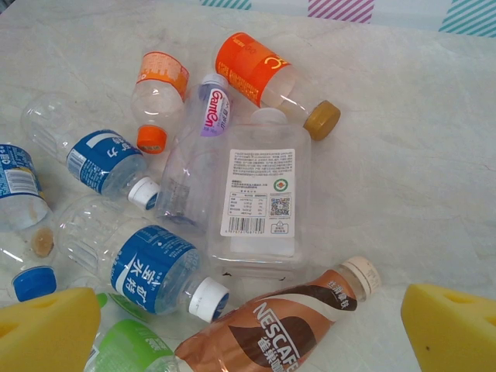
### Which side of the image centre has room free of the blue-labelled bottle seen at (95, 154), left or right?
right

### With col = 1 - int(2 * x / width), which index would the blue-labelled bottle seen at (95, 154) get, column 1 or column 0?
column 1

